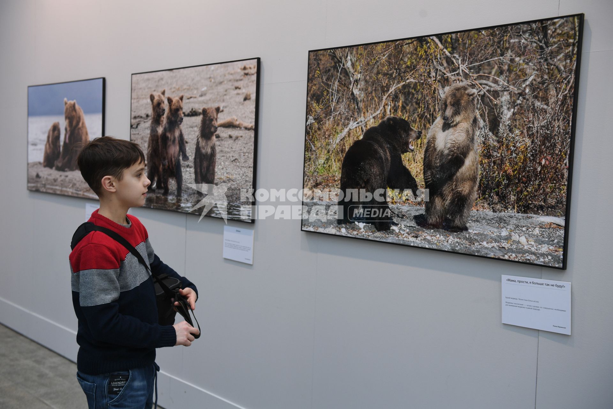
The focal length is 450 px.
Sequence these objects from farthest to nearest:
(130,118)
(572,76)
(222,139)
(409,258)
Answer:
1. (130,118)
2. (222,139)
3. (409,258)
4. (572,76)

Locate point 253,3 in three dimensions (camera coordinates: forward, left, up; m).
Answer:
(2.63, 0.31, 1.17)

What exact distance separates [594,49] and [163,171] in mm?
2499

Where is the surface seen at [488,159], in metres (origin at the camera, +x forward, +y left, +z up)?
(1.80, -0.73, 0.18)

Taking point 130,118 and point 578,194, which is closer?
point 578,194

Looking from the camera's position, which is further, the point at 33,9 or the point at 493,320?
the point at 33,9

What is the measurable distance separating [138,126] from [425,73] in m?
2.12

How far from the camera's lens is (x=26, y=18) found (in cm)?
420

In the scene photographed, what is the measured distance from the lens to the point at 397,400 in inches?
83.6

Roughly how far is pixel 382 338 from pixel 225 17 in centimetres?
207

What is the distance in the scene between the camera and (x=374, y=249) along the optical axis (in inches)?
85.7

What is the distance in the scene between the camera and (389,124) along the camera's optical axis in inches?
81.4

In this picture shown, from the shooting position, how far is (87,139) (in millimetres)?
3645

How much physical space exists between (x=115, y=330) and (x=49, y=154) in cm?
313

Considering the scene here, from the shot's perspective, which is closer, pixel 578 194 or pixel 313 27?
pixel 578 194

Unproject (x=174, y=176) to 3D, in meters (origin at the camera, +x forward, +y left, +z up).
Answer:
(3.01, 0.88, 0.19)

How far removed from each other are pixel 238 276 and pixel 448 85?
1.63 metres

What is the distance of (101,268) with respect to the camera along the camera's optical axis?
1.46 meters

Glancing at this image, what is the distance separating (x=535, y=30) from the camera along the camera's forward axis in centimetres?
170

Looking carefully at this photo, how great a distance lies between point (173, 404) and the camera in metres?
3.12

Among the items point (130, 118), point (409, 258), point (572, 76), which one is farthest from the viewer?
point (130, 118)

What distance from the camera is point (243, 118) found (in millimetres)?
2627

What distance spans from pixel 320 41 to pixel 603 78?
129cm
